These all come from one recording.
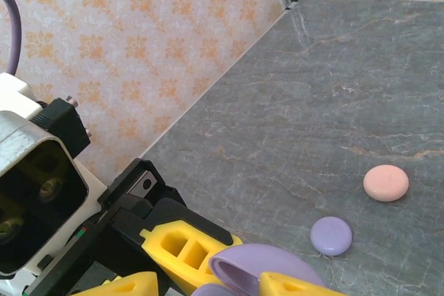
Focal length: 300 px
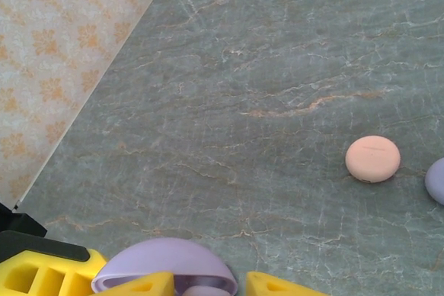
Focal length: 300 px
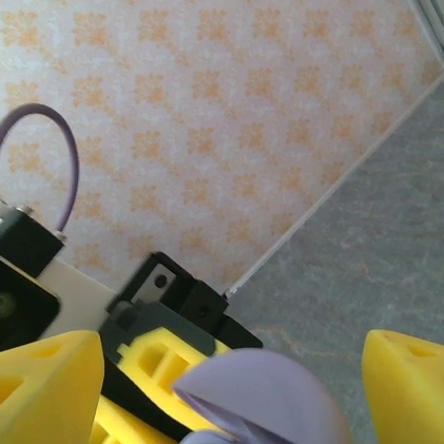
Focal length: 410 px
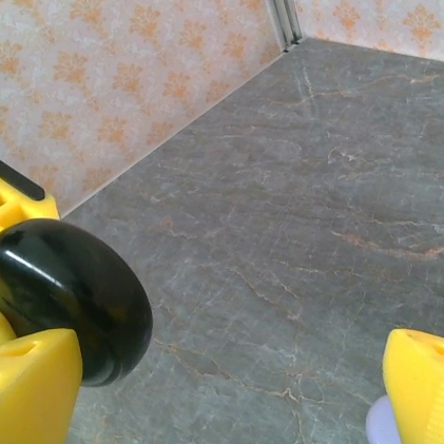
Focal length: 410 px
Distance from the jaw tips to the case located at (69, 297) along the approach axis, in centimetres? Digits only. 0.5
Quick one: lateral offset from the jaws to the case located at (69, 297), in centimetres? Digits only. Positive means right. -3.7
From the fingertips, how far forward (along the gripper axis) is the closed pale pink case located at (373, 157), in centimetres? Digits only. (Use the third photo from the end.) 20.5
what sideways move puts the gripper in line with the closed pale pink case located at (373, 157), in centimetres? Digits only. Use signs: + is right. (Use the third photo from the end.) +16.5
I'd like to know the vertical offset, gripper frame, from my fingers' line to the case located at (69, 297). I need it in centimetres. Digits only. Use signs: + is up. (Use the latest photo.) +1.0
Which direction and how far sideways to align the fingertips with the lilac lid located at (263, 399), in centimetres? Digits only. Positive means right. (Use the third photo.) +0.6
